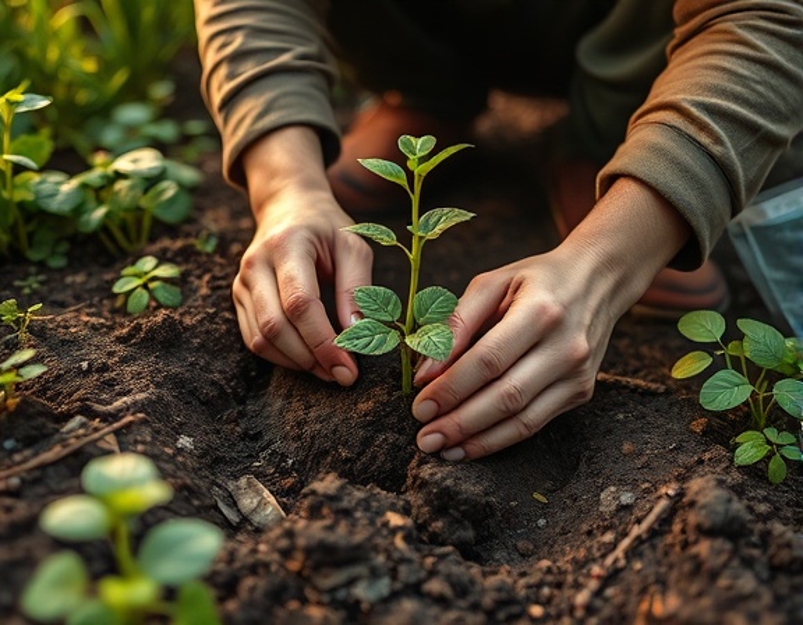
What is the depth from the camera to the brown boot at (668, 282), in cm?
76.8
